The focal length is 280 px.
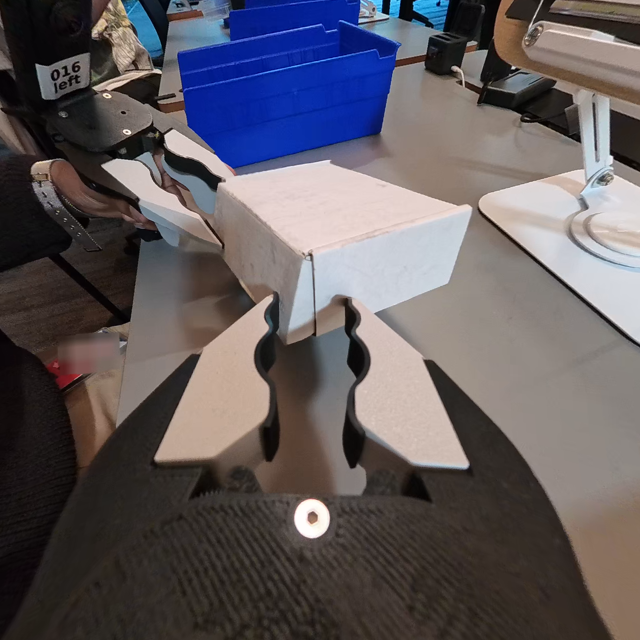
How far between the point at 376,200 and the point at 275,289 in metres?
0.084

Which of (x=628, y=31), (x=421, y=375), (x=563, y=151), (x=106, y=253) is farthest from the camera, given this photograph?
(x=106, y=253)

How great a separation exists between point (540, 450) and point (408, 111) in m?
0.543

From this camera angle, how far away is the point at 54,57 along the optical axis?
18.2 cm

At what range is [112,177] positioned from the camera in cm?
20.8

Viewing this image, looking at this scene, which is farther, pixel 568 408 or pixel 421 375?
pixel 568 408

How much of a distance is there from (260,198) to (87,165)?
139mm

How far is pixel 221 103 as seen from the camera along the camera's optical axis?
1.140 feet

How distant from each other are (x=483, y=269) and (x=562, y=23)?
16.8 centimetres

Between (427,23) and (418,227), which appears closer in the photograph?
(418,227)

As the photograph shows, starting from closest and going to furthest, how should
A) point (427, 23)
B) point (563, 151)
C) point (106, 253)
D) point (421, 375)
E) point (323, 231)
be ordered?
point (421, 375) < point (323, 231) < point (563, 151) < point (106, 253) < point (427, 23)

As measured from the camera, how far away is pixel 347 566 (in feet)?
0.145

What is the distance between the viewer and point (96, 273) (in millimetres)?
1409

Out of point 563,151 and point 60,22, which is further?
point 563,151

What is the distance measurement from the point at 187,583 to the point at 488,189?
0.418m

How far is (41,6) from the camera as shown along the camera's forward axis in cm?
15.6

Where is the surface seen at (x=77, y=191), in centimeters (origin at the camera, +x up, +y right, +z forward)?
(11.8, -22.2, 25.4)

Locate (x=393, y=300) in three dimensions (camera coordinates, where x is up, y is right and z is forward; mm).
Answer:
(12, 45, 173)

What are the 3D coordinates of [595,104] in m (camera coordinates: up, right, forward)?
(0.176, 0.225, 0.239)

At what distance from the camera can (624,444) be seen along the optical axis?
0.174 meters

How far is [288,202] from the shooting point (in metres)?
0.175

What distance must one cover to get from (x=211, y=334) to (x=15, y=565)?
198 mm

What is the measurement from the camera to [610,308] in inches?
8.94
